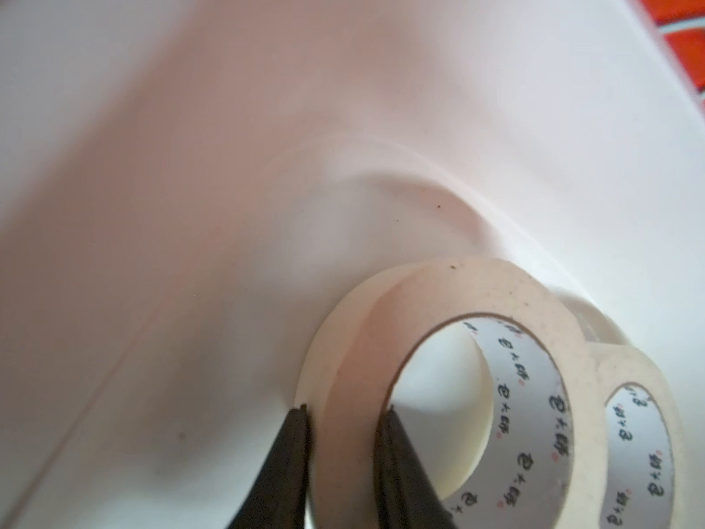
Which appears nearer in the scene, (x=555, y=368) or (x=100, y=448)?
(x=100, y=448)

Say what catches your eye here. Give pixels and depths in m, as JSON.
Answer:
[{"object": "tilted roll", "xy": [484, 292], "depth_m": 0.100}, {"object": "neighbour roll", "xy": [626, 366], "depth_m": 0.157}]

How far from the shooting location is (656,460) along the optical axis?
173 millimetres

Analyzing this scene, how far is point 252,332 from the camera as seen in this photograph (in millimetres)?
109

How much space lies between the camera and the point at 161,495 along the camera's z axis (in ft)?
0.298

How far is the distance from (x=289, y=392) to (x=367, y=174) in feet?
0.297

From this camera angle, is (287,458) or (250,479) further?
(250,479)

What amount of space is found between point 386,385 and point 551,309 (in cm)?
7.0

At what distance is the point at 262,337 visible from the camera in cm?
11.0

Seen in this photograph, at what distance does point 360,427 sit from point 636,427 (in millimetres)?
186

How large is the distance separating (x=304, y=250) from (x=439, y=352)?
7.3 cm

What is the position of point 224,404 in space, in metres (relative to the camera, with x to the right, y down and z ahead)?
(-0.045, 0.045, 0.102)

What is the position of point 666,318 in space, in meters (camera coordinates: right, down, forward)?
(0.177, 0.028, 0.177)

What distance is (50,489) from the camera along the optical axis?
7.8 cm

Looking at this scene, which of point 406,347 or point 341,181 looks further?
point 341,181

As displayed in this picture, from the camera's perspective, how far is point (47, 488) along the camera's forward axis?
7.8 cm

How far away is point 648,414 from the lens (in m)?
0.171

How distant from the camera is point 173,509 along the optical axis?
92 mm
